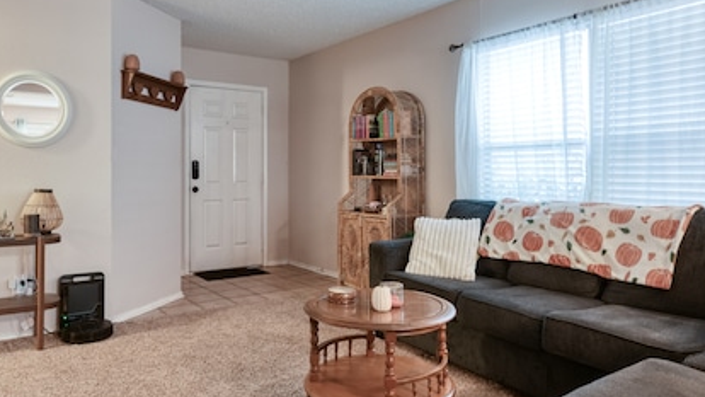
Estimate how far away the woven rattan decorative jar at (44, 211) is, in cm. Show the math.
Endpoints: (43, 188), (43, 233)
Real size ≈ 29.3 cm
Size in the image = 233 - 188 = 45 px
Focal length ≈ 510 px
Depth = focal length × real size / size in the image = 510 × 29.3 / 45 = 332.1 cm
